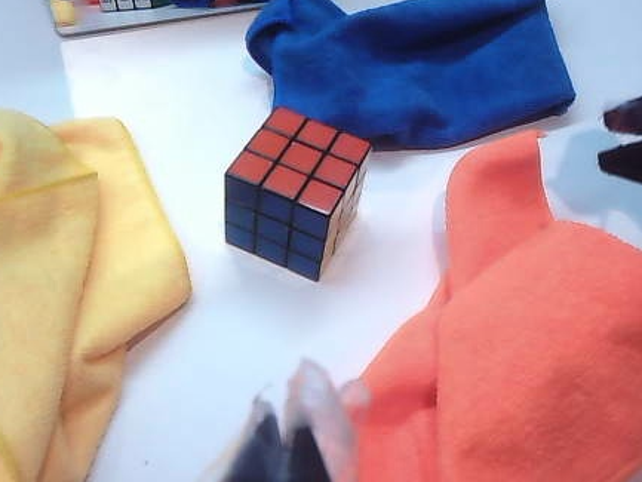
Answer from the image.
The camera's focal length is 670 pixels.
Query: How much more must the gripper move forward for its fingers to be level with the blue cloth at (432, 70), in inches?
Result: Approximately 15.0 inches.
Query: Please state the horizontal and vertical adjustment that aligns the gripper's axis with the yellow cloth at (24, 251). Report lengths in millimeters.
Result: Move the gripper 145 millimeters left and 106 millimeters down.
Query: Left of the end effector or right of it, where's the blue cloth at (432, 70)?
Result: Right for the blue cloth at (432, 70).
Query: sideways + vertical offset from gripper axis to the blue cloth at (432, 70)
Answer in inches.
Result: To line the gripper up with the blue cloth at (432, 70) in its own frame, it should move 2.5 inches right and 3.3 inches down.
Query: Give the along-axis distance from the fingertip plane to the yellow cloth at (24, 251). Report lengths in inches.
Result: 7.7 inches more.
